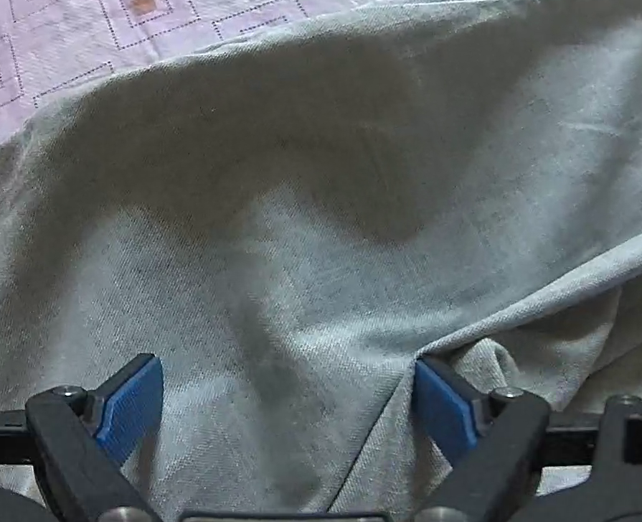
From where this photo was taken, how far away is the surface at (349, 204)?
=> 16.2 cm
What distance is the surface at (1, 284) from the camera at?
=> 15.3 cm
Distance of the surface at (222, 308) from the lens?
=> 15.2 cm
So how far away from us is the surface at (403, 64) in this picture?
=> 17.0 cm
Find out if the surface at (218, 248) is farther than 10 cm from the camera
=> yes
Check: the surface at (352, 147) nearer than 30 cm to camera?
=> yes
